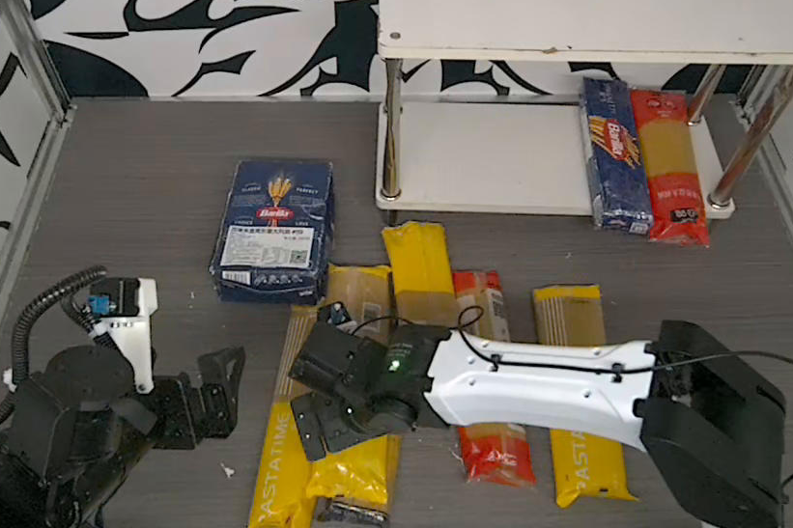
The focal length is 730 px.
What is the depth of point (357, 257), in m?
1.032
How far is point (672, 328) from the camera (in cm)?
51.0
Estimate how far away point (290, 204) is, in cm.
100.6
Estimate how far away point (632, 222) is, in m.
0.968
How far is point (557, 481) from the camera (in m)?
0.829
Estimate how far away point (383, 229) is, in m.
1.041
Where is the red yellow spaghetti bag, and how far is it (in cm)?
(673, 192), 98.4 cm
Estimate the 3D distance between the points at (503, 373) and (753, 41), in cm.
50.5
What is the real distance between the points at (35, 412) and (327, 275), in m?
0.545
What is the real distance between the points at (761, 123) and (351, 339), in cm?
58.6
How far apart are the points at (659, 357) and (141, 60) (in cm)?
96.8
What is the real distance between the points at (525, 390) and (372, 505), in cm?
34.6
